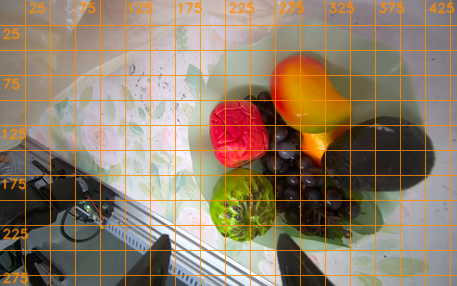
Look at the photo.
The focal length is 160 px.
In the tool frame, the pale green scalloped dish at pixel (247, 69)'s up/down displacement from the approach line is eight centimetres up.
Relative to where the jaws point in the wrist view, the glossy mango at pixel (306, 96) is seven centimetres up.
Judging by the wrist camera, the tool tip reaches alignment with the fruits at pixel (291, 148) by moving up.
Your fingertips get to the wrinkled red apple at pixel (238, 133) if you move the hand two centimetres right, three centimetres up and nine centimetres forward.
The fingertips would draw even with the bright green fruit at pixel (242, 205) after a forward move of five centimetres.
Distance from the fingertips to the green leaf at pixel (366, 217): fifteen centimetres.
